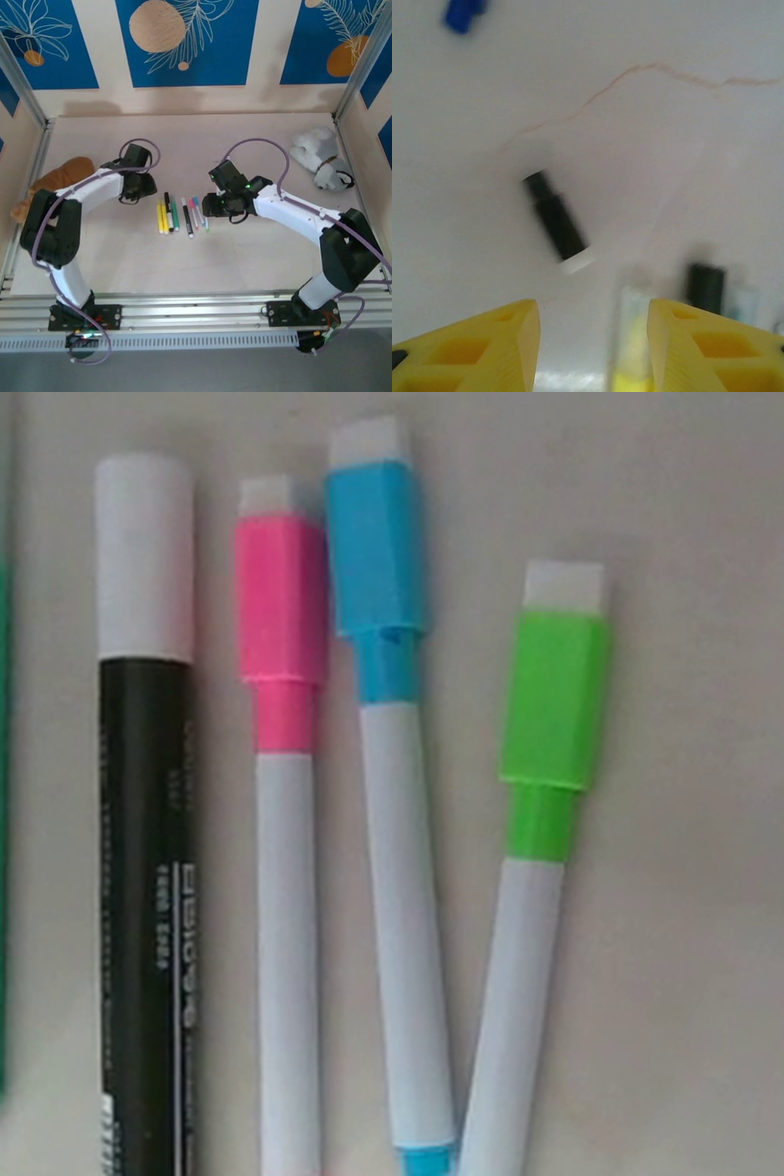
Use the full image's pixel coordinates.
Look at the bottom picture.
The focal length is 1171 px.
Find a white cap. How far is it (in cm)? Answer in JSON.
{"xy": [147, 557], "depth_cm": 17.9}
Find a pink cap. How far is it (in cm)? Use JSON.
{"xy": [280, 616], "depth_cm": 17.4}
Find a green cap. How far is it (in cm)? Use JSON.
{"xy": [557, 705], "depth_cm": 16.5}
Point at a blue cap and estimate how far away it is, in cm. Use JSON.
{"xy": [381, 557], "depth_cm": 17.0}
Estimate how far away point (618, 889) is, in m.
0.17
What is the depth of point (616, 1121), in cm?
17.7
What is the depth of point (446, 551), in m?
0.18
